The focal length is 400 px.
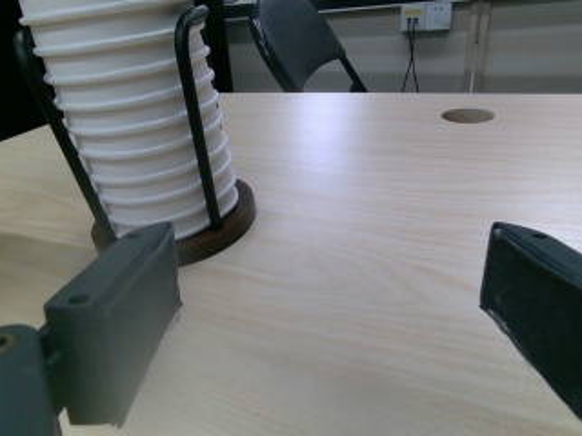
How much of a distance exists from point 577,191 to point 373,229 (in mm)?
136

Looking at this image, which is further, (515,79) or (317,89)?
(317,89)

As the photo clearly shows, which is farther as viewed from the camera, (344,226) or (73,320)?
(344,226)

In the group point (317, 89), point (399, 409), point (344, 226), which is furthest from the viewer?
point (317, 89)

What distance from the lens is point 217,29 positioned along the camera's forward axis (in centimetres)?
149.2

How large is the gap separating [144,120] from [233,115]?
305 millimetres

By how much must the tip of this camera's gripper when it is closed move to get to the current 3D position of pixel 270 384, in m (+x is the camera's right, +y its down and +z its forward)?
(-0.018, 0.057, 0.043)

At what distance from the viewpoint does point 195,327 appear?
7.34 inches

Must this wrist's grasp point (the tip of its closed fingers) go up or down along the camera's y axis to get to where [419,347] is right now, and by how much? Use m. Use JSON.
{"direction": "down", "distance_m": 0.045}

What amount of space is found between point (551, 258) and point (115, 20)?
0.613 feet

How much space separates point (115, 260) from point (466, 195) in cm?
24.0

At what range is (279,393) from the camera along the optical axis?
0.151 metres

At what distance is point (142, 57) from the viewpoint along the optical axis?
0.601 ft

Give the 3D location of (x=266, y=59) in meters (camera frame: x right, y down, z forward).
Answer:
(-0.046, -0.298, 0.740)

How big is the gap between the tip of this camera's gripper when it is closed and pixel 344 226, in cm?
13.6

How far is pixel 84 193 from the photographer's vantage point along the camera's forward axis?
0.221m

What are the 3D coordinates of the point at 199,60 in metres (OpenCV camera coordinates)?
(-0.048, -0.083, 0.207)

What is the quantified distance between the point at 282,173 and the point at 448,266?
16.3cm

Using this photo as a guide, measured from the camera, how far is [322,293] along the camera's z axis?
0.197 meters

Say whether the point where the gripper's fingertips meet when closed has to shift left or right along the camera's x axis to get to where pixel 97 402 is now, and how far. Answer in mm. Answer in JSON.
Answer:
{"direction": "left", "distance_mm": 44}

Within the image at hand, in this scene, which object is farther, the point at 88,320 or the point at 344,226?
the point at 344,226

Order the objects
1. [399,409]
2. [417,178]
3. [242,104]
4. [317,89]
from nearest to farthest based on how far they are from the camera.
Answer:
1. [399,409]
2. [417,178]
3. [242,104]
4. [317,89]

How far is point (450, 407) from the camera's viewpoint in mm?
138

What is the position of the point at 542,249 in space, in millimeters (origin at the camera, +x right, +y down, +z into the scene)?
(52, 7, 81)

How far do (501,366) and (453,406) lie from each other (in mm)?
27

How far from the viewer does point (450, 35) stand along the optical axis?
1395 mm

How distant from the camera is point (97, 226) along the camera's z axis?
0.255 m
